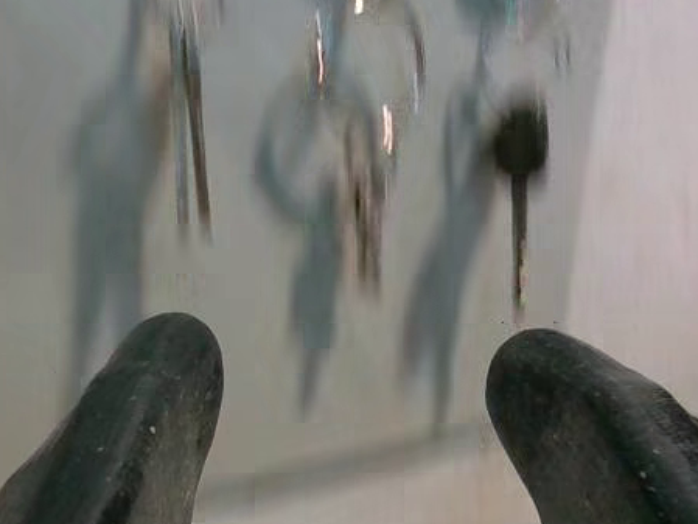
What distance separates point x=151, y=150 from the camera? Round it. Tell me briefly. Maybe 17 cm.
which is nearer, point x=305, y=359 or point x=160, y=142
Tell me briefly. The nearer one is point x=160, y=142.
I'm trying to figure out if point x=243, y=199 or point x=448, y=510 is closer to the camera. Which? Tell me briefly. That would be point x=243, y=199.
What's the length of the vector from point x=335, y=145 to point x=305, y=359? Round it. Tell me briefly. About 7 cm, straight-line.
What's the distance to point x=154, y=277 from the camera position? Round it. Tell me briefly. Around 18 cm.
